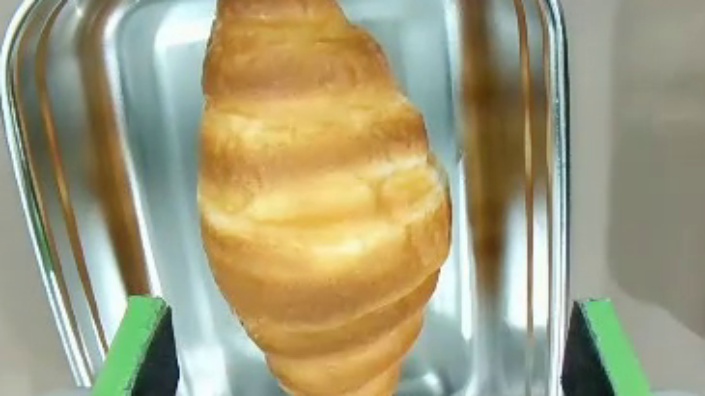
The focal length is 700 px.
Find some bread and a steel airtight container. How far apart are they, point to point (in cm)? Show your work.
Bread: pixel (323, 198), depth ≈ 16.7 cm
Steel airtight container: pixel (45, 122), depth ≈ 15.5 cm
Gap across the image ≈ 6.9 cm
Depth gap = 16.7 − 15.5 = 1.2 cm
Straight-line distance = √(gap across the image² + depth gap²) = √(6.9² + 1.2²) = 7.0 cm
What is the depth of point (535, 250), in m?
0.180
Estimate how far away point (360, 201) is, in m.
0.169
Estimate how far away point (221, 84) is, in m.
0.172
